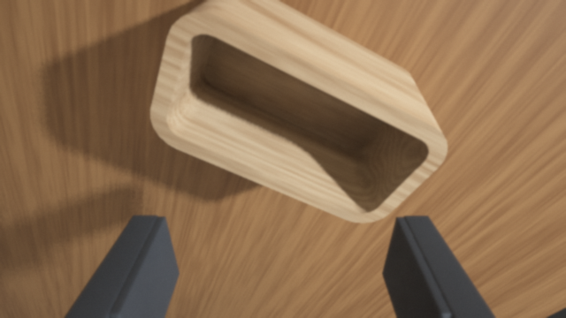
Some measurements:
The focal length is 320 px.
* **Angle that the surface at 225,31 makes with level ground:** 0°
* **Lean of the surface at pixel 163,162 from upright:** 90°
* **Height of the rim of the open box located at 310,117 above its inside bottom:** 4 cm
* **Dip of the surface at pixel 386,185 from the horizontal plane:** 90°
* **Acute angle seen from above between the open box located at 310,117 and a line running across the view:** 25°
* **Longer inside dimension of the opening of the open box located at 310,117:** 8 cm
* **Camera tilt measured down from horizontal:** 52°
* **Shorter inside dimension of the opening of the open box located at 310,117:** 4 cm
